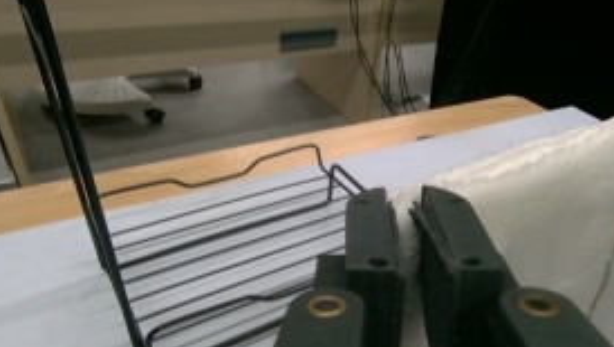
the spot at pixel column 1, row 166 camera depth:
1337 millimeters
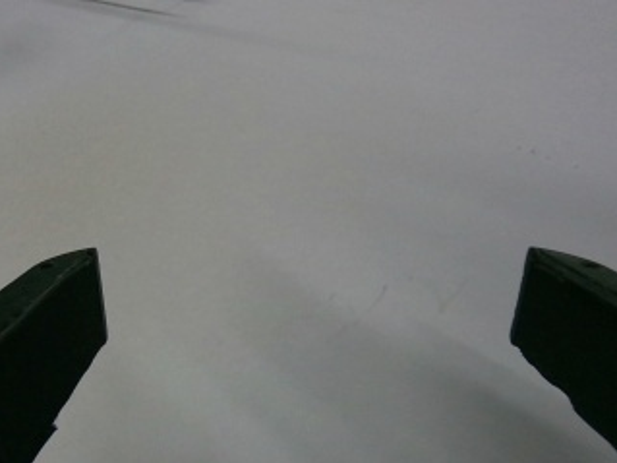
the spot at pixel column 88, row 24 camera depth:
335 millimeters
